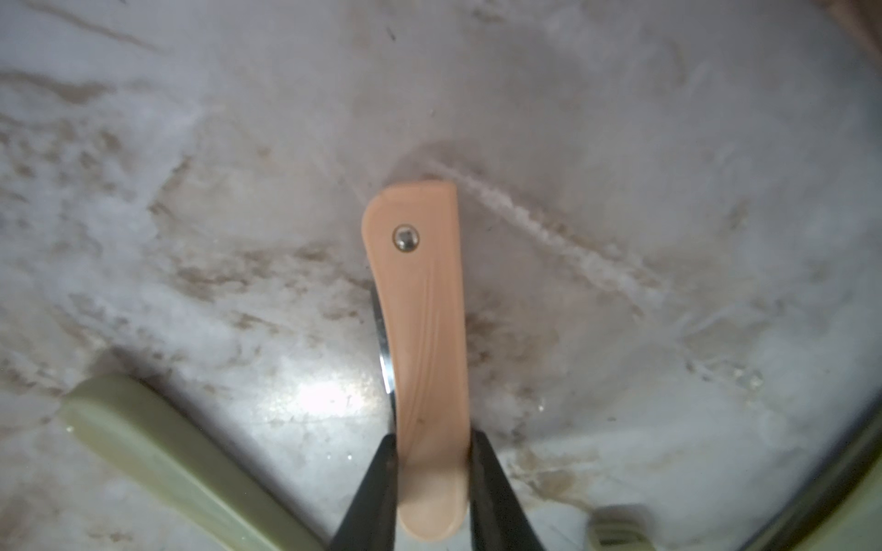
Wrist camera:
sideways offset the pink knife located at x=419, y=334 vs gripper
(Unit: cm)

left: 0.4

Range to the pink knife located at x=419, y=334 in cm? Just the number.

7.6

